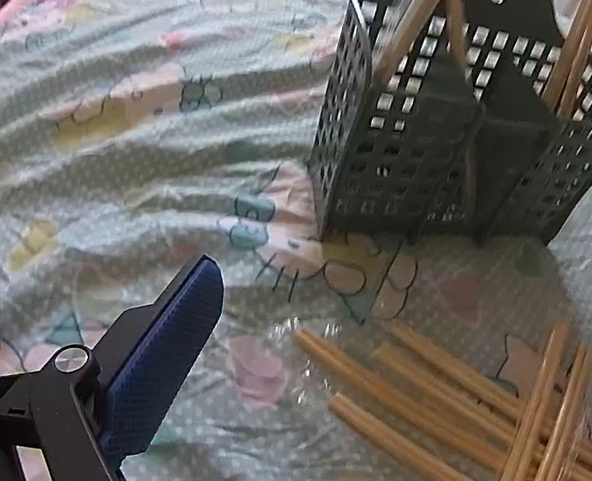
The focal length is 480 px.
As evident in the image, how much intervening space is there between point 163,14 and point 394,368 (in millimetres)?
351

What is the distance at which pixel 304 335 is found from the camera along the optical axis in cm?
23.5

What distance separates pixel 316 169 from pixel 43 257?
0.563 feet

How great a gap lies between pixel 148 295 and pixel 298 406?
8.8cm

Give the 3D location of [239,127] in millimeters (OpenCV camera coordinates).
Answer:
(-39, -75, 319)

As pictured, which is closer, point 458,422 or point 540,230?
point 458,422

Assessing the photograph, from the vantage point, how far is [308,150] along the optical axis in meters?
0.321

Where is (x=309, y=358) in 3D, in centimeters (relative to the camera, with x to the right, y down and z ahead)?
(0.4, 5.7, 22.9)

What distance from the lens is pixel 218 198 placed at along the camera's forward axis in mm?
278

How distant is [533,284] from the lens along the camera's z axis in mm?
283

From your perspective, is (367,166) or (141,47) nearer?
(367,166)

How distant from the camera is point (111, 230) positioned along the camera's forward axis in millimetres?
247

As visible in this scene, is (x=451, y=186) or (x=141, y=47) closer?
(x=451, y=186)

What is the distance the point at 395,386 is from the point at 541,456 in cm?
8.5

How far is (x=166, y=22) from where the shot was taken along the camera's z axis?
1.251 feet

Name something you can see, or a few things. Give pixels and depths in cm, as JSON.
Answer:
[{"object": "cartoon-print cloth", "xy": [100, 118], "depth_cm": 29.2}, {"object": "dark green slotted utensil basket", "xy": [474, 134], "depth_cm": 22.1}]

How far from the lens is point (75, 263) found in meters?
0.230

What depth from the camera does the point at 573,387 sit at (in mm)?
230
